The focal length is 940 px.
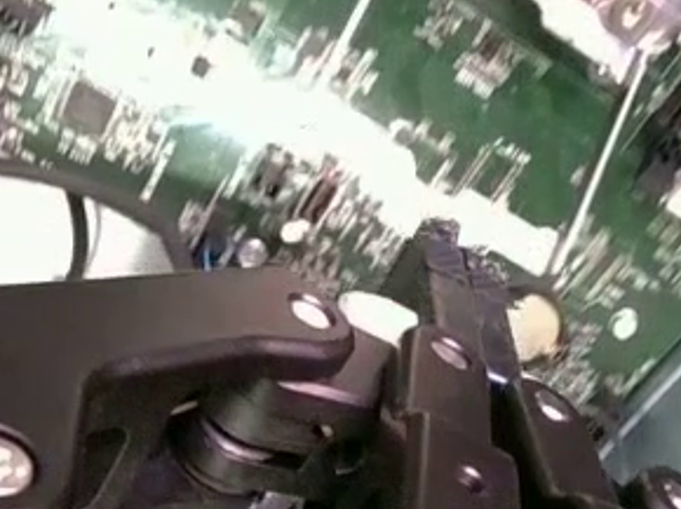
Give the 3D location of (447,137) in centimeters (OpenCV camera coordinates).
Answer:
(2.6, -2.8, 23.1)

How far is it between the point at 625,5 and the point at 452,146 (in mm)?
50

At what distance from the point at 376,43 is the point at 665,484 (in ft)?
0.444

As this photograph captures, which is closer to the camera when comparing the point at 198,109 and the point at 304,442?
the point at 304,442

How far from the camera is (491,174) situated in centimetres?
23.4

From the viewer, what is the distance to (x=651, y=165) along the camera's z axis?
0.211m

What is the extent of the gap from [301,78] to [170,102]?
0.033 meters

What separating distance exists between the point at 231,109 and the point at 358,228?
43 millimetres

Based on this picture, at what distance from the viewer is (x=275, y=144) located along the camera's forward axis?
0.235 m

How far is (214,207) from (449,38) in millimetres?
72

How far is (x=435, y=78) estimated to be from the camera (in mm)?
225

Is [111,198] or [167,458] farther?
[111,198]

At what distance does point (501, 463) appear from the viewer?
0.322ft

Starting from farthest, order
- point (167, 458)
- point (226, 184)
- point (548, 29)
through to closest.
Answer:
point (226, 184) > point (548, 29) > point (167, 458)

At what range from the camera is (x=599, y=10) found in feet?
0.692

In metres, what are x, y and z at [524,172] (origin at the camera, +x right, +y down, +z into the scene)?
(0.046, -0.020, 0.233)

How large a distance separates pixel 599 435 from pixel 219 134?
130mm

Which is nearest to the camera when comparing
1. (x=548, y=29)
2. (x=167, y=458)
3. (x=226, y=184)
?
(x=167, y=458)

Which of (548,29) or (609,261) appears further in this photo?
(609,261)

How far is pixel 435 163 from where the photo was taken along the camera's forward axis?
234mm

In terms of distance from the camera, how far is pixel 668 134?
0.218 meters

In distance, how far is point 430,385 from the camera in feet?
0.364

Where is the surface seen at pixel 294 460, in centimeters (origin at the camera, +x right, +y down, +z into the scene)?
(-0.6, 2.5, 11.1)
